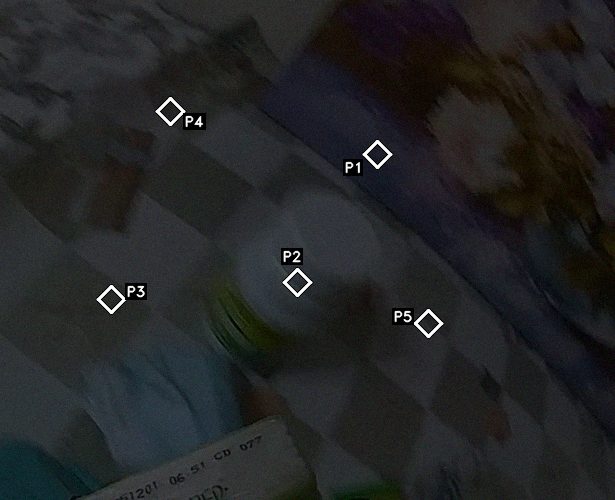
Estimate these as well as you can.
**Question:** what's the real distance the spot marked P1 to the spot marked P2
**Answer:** 23.0 cm

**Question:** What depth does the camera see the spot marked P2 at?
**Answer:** 23.9 cm

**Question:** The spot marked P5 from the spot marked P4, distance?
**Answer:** 25.2 cm

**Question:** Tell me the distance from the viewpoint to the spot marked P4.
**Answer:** 38.2 cm

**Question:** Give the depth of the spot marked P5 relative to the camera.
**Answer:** 40.5 cm

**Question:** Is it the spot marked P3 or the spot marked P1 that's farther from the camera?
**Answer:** the spot marked P1

